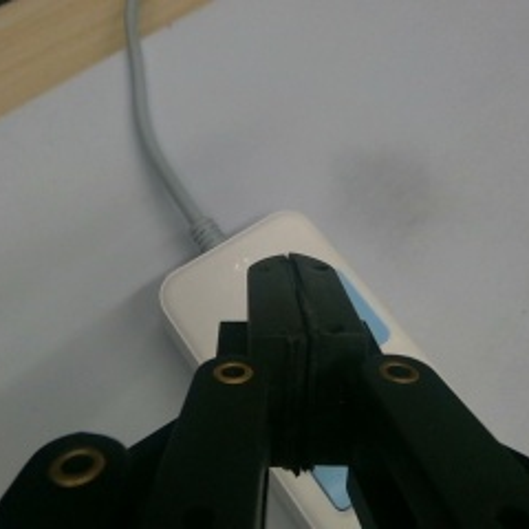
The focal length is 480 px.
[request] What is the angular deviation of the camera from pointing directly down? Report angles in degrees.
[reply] 25 deg
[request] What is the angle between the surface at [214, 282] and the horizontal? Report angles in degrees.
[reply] 1 deg
